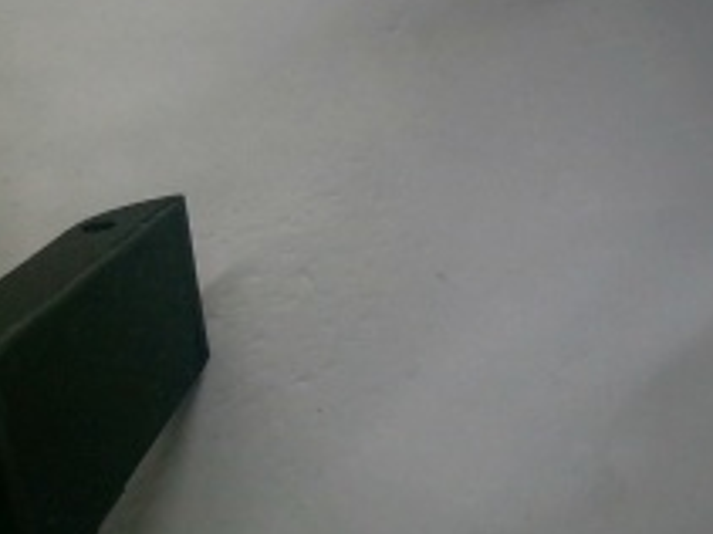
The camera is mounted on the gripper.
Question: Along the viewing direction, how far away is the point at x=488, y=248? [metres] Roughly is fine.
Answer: Approximately 0.10 metres.

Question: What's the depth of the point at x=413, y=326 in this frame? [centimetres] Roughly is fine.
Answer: The camera is 10 centimetres from the point at x=413, y=326.

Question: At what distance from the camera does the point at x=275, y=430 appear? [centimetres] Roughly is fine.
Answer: 10 centimetres or so.

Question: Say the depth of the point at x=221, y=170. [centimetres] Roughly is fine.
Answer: The depth is 11 centimetres.

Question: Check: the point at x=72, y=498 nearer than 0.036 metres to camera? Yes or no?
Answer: no

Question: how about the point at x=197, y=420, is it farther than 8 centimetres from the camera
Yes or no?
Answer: yes

